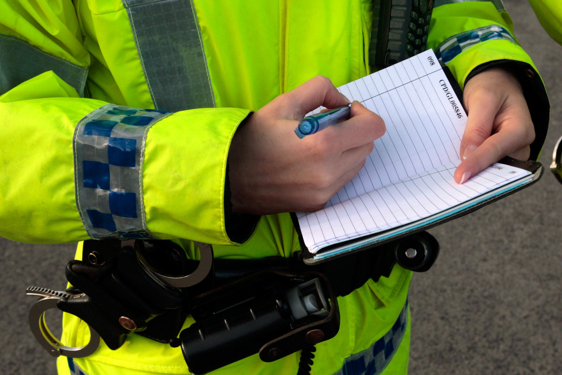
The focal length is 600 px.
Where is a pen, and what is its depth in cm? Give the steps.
Pixel: (322, 121)
Endpoints: (294, 132), (351, 109)
Apparent size = √((351 - 294)² + (132 - 109)²) = 61 px
True size ≈ 4.1 cm
Depth = focal length · true size / apparent size = 600 · 4.1 / 61 = 40.3 cm
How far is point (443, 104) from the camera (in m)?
0.47
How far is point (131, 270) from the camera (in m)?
0.46
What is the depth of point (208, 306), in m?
0.48
